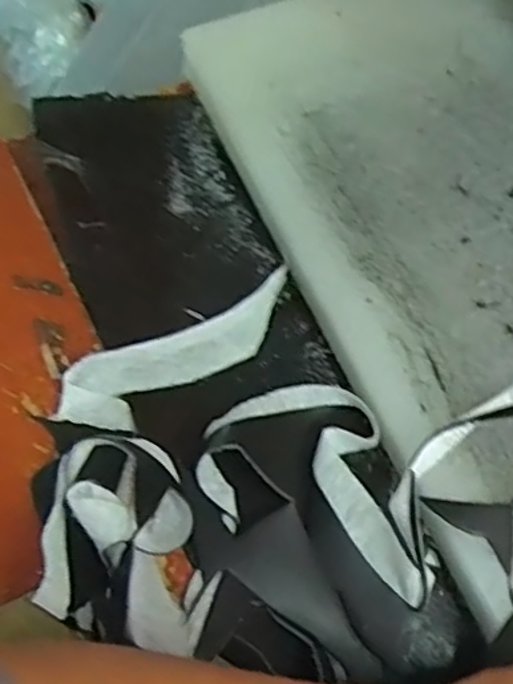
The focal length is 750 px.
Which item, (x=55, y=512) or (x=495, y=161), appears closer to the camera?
(x=55, y=512)

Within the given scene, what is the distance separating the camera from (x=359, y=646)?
1.368 ft

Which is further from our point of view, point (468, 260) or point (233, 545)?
point (468, 260)

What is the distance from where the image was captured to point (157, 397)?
0.46 meters

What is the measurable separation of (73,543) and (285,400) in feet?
0.50

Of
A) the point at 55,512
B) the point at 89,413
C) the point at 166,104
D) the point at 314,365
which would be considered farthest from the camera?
the point at 166,104

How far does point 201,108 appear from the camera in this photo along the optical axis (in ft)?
1.88

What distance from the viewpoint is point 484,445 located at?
431mm

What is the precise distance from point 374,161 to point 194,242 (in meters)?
0.13

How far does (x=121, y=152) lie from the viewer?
52.2 cm

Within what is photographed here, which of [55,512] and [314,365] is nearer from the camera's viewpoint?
[55,512]

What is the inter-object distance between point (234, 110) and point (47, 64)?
0.77m

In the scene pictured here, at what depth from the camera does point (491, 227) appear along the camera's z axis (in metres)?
0.49

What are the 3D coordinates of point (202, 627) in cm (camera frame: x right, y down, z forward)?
(-3.0, 15.5, 39.6)

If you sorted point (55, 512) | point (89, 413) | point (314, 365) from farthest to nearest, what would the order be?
point (314, 365) → point (89, 413) → point (55, 512)

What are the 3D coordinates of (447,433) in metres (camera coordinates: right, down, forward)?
(0.113, 0.054, 0.431)

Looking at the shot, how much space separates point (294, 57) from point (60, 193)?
0.18 meters

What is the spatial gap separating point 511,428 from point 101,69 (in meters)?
0.52

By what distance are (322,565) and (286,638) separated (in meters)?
0.05

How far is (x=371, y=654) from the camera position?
1.361 feet

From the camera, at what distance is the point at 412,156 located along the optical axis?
521 millimetres

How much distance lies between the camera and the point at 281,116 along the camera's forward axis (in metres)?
0.53

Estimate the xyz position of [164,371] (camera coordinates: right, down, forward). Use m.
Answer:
(-0.054, 0.019, 0.460)
